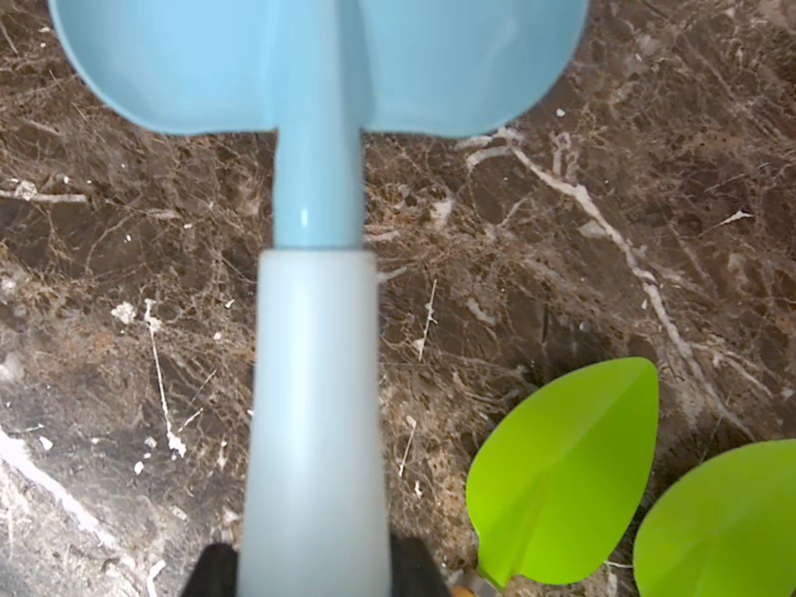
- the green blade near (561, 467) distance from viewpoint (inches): 9.9
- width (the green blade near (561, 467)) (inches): 3.2
